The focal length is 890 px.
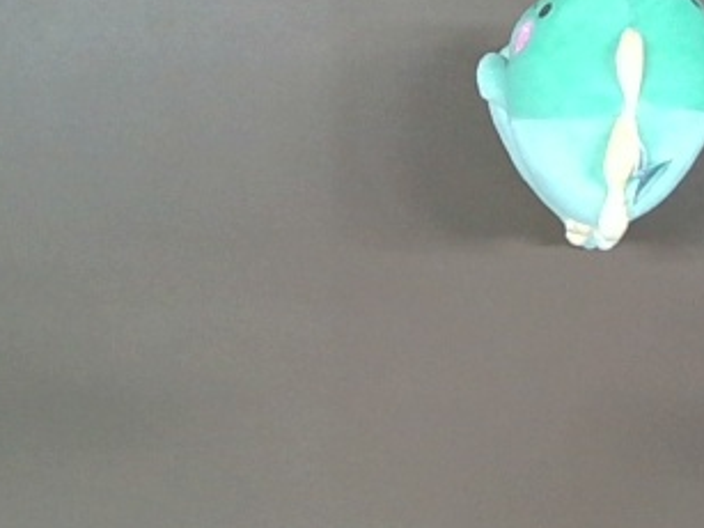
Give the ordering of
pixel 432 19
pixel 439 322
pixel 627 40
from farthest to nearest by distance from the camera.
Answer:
pixel 439 322 → pixel 432 19 → pixel 627 40

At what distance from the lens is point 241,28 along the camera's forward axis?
58.0 cm

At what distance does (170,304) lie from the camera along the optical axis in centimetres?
62.5

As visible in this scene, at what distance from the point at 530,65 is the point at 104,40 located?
315mm

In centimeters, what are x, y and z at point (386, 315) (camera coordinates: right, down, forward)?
(2.4, 3.4, 59.9)

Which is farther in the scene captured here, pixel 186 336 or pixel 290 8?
pixel 186 336

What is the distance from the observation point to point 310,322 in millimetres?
609

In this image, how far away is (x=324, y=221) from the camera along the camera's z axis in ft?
1.95

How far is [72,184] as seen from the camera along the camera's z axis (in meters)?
0.62

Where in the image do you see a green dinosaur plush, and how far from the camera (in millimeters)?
(606,97), 372 millimeters

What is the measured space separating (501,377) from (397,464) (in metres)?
0.10

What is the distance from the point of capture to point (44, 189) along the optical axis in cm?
62.5

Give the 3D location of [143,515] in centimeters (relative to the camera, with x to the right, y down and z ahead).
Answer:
(-14.4, 17.7, 65.9)

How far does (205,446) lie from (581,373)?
265mm

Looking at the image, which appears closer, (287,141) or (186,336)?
(287,141)

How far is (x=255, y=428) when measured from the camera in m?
0.63

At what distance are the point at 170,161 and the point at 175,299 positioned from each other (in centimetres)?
9.2

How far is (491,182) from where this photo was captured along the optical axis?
1.866 feet
